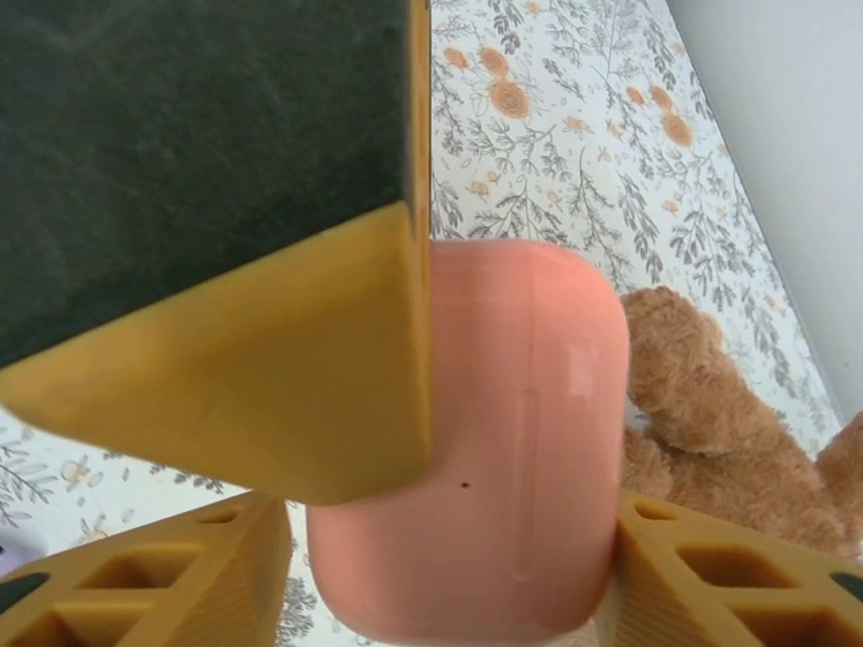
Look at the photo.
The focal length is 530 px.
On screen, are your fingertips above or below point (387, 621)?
above
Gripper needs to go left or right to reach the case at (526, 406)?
right
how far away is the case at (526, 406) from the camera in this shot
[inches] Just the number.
2.6
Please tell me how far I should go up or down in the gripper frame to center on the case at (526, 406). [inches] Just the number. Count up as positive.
+1.3
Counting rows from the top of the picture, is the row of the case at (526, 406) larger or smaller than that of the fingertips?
smaller
